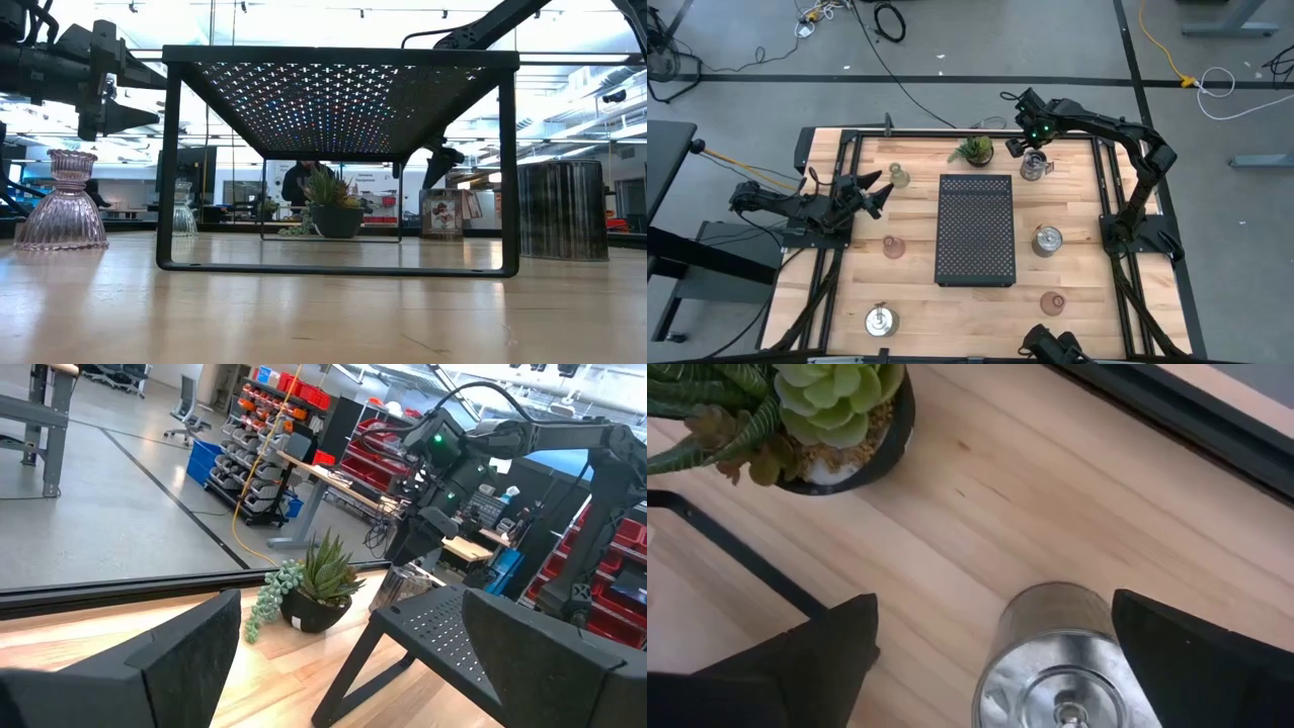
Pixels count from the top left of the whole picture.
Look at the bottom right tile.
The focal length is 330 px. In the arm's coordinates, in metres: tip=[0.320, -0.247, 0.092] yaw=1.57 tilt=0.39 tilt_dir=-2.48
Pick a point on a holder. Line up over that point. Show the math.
Holder: pixel (1063, 666)
Where the gripper would land: (1022, 567)
Gap right in the image ≈ 0.022 m
Gap up in the image ≈ -0.024 m
Image right, in the arm's axes = (cos(yaw), sin(yaw)) = (cos(1.57), sin(1.57)) = (0.001, 1.000)
Image up, in the arm's axes = (-sin(yaw), cos(yaw)) = (-1.000, 0.001)
Move = gap right × image right + gap up × image up = 0.022 × (0.001, 1.000) + (-0.024) × (-1.000, 0.001) = (0.024, 0.022) m
Goal = tip + move = (0.320, -0.247) + (0.024, 0.022) = (0.344, -0.225) m
Length of the move = √(0.024² + 0.022²) = 0.033 m
Lined up already (within 0.02 m)? 0.033 ≥ 0.02, so no
